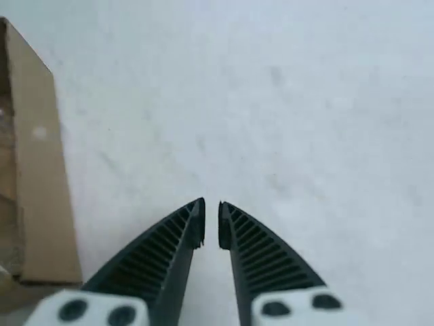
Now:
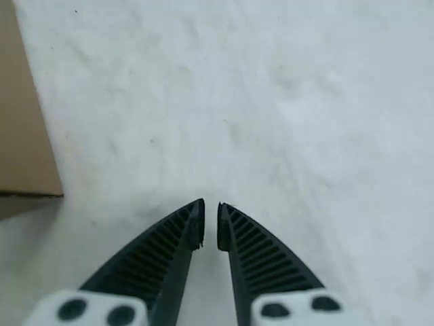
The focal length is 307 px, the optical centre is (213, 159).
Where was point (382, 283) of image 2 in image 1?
out of view
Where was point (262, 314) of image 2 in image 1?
on the gripper
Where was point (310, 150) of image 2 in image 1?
[305, 247]
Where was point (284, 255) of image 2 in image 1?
on the gripper
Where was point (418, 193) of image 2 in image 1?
[408, 290]
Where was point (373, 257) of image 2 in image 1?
out of view
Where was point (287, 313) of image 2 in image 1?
on the gripper
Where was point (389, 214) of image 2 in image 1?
[383, 311]
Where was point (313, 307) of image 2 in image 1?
on the gripper
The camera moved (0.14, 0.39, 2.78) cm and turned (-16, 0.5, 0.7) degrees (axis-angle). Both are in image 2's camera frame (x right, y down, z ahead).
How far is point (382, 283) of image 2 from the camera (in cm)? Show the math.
In image 1: out of view, so can't triangulate
Depth by eye ≈ 17.2 cm
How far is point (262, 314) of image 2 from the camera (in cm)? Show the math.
In image 1: it moves with the camera, so can't triangulate
Depth by eye ≈ 7.5 cm
